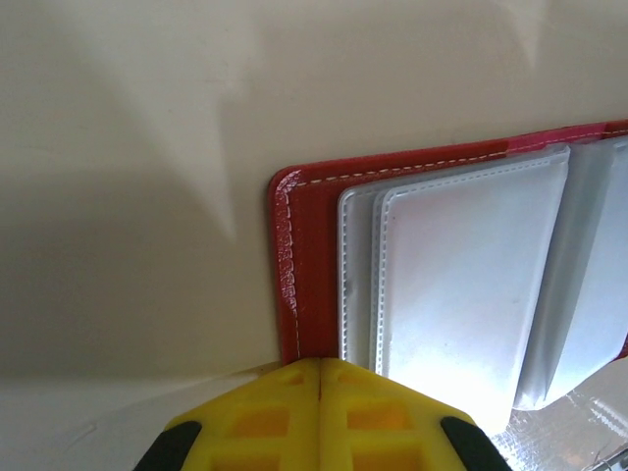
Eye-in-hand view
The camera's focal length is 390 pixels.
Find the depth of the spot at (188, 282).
The depth is 2.9 in.
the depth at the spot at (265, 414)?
Close to 2.8 in.
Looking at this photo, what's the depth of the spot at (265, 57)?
About 2.5 in.
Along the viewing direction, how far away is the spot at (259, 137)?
Looks like 2.7 in.
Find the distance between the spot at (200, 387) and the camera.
That's 3.3 in.
